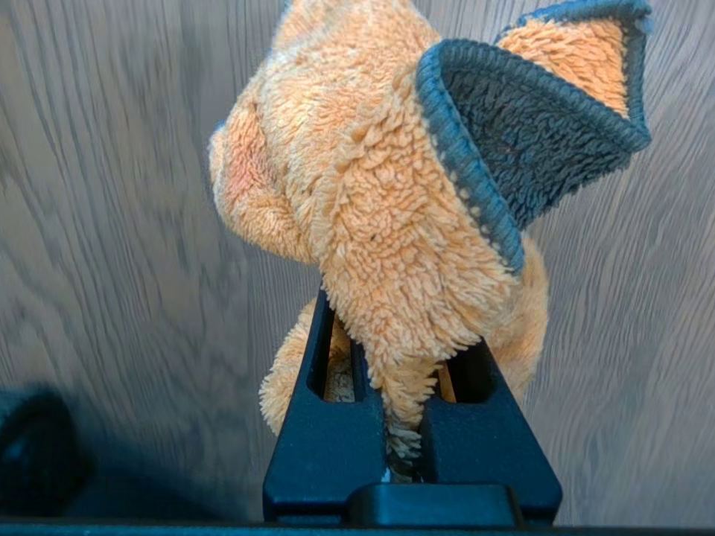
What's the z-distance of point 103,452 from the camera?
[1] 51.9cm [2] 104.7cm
[1] 51.9cm
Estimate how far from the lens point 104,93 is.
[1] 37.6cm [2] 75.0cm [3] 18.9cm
[1] 37.6cm
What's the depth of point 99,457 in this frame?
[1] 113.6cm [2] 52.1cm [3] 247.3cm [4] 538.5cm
[2] 52.1cm
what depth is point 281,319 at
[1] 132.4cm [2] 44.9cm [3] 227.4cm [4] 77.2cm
[2] 44.9cm
